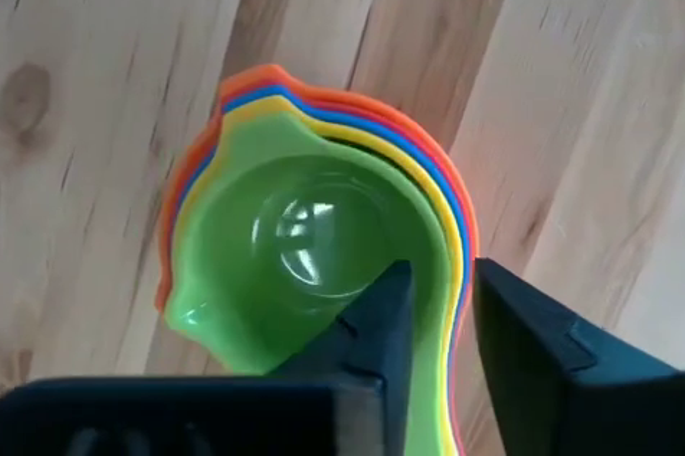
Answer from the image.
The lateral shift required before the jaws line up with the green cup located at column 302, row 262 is 39 mm to the left.
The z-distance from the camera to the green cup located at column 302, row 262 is 131 mm.
